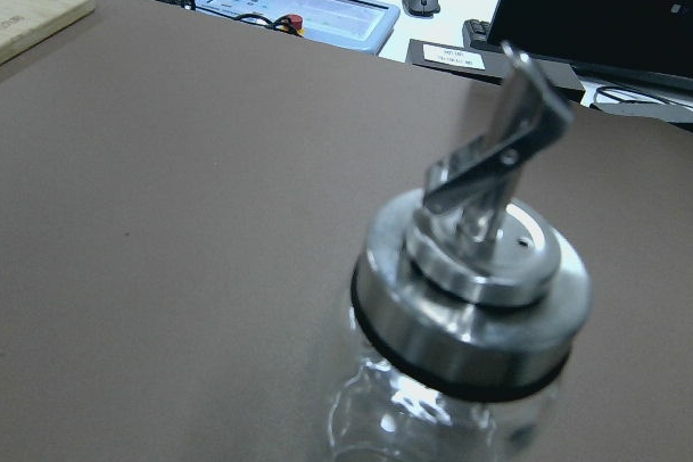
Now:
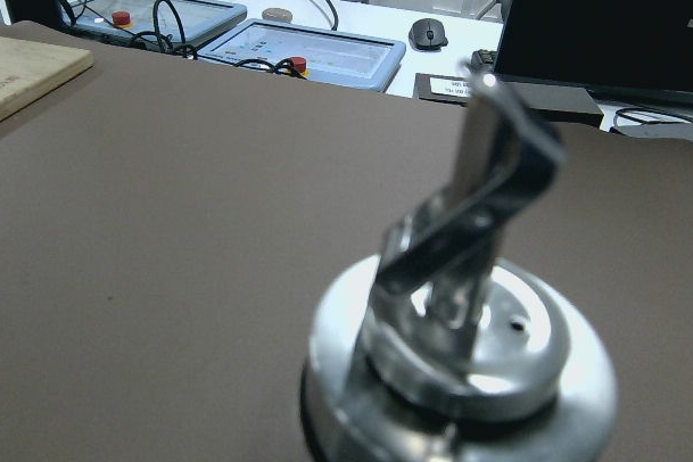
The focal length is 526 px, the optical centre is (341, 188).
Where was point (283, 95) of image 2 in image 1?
[283, 51]
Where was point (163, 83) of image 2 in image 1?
[165, 33]
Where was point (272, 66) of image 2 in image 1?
[270, 22]
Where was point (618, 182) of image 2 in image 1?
[593, 154]
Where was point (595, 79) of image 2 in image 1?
[580, 55]
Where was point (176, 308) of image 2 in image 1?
[189, 246]
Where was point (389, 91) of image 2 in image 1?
[382, 54]
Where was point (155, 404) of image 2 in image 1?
[173, 327]
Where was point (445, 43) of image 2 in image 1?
[438, 10]
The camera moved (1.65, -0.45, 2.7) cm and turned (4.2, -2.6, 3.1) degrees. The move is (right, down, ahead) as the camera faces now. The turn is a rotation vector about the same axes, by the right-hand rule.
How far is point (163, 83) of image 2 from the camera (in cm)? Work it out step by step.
Same point in image 1: (165, 33)
Lens distortion: small
Corrected for the turn = (165, 33) rotated by (-4.2, 2.6, -3.1) degrees = (187, 85)
Shift in x = 187 - 163 = 24 px
Pixels from centre = 187 - 341 = -154 px
Depth = (focal length · move right - pixels from centre · move ahead) / shift = (526 · 1.65 - (-154) · 2.7) / 24 = (867.9 - (-415.8)) / 24 = 1283.7 / 24 = 53.5 cm
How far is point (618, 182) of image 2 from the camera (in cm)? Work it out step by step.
Same point in image 1: (593, 154)
Lens distortion: small
Corrected for the turn = (593, 154) rotated by (-4.2, 2.6, -3.1) degrees = (621, 178)
Shift in y = 178 - 182 = -4 px, too small to triangulate
Depth by eye ≈ 44.4 cm
